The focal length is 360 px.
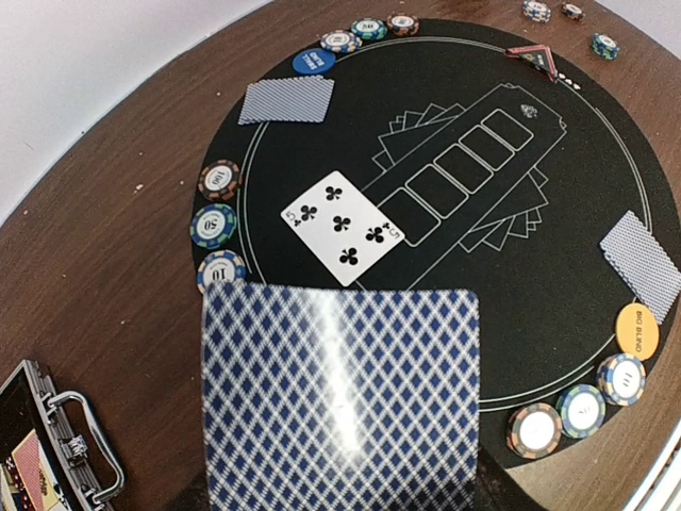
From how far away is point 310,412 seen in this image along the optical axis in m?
0.07

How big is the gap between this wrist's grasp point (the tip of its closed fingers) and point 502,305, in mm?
194

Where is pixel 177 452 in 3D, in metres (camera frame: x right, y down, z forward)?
(-0.135, 0.146, 0.232)

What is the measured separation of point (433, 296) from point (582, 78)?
1.412 ft

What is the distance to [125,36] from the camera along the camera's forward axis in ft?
1.13

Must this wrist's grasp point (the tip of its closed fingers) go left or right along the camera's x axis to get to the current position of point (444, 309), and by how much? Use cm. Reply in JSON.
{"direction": "right", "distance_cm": 2.0}

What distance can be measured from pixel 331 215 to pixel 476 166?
0.439ft

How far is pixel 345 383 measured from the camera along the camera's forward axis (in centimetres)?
6.9

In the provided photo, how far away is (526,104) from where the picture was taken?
0.32 meters

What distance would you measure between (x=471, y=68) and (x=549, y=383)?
12.72 inches

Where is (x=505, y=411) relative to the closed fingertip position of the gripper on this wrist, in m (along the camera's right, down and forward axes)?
(0.109, 0.050, 0.129)

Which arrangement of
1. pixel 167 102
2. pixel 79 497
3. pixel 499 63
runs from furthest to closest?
pixel 167 102 > pixel 499 63 > pixel 79 497

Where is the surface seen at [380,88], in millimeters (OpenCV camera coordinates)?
(31, -180, 333)

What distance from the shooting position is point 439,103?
12.63 inches

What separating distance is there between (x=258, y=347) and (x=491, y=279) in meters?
0.23

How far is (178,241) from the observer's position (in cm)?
29.5

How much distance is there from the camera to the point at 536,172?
28.6 centimetres

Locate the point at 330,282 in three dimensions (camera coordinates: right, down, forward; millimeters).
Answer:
(-15, 12, 268)

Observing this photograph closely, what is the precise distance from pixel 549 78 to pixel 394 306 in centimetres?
40.1

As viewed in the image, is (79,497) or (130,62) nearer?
(79,497)

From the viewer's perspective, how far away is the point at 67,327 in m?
0.28

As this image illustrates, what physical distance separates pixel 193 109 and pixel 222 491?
401 mm

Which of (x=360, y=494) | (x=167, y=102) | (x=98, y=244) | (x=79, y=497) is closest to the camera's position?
(x=360, y=494)

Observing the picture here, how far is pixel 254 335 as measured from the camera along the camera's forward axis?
0.07m

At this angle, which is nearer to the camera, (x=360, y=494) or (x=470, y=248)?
(x=360, y=494)

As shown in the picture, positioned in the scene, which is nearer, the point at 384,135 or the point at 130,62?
the point at 384,135

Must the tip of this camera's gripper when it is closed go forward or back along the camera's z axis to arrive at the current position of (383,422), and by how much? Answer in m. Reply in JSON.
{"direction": "back", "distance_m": 0.025}
